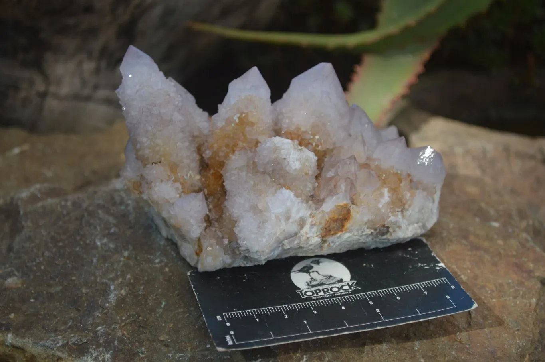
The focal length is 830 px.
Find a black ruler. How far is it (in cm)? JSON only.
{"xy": [326, 295], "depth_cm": 29.5}
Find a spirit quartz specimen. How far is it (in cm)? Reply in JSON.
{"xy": [270, 168], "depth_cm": 29.3}
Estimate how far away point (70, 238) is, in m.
0.32
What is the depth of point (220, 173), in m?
0.31
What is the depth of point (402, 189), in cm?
31.1
